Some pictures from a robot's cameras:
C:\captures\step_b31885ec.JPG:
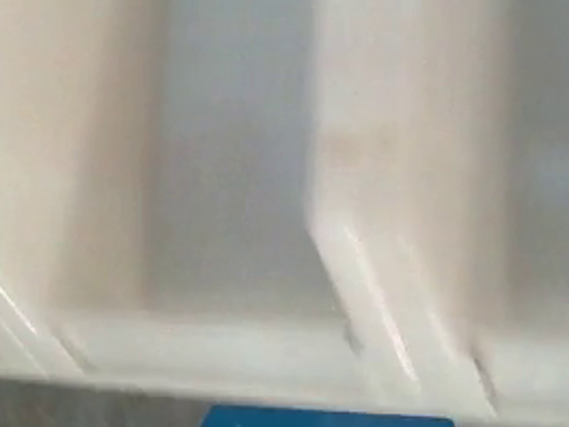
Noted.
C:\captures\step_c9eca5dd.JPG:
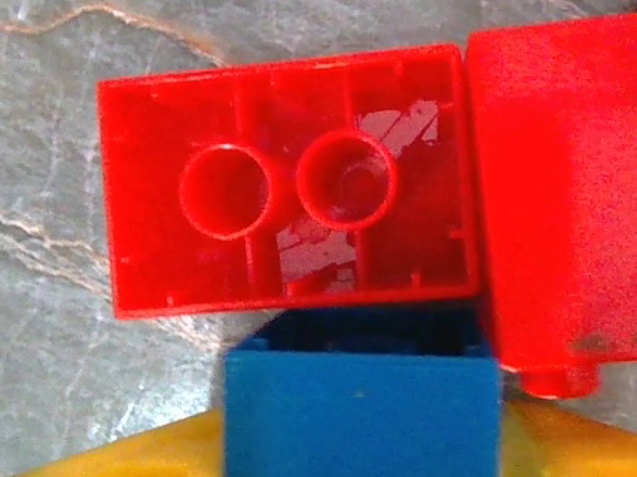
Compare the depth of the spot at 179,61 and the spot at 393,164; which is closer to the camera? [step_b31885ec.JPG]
The spot at 393,164
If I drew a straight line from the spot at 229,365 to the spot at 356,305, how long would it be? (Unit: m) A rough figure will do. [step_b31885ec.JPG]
0.05 metres
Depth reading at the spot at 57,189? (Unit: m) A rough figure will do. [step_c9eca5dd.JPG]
0.11 metres
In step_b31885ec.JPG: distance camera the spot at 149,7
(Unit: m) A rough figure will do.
0.28 metres
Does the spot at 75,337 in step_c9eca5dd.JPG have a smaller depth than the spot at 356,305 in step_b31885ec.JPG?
Yes
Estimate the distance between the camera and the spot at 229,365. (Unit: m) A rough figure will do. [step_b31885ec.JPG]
0.22 metres
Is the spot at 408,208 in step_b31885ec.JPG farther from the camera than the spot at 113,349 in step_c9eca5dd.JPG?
Yes
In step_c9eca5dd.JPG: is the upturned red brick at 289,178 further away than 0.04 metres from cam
Yes
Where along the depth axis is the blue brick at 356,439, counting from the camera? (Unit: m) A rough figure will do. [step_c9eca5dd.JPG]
0.07 metres
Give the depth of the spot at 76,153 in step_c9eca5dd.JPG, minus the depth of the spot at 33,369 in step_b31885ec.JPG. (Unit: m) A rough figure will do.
-0.15 metres
